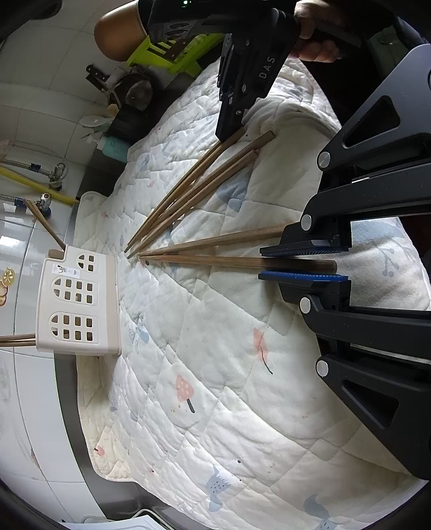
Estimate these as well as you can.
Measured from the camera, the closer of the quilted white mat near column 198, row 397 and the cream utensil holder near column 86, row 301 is the quilted white mat.
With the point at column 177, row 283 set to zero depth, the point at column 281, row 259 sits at -8 centimeters.
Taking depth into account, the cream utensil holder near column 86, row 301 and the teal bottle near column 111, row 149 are 47 centimeters apart.
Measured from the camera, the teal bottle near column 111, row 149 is 49 centimeters away.
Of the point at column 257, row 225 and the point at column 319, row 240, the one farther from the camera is the point at column 257, row 225.
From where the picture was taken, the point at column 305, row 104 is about 12 centimeters away.
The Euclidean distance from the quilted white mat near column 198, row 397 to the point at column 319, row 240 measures 15 centimeters.
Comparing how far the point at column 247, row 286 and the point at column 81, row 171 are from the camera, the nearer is the point at column 247, row 286.
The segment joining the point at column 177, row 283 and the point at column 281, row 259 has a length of 11 centimeters.
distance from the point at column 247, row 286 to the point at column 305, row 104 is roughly 16 centimeters
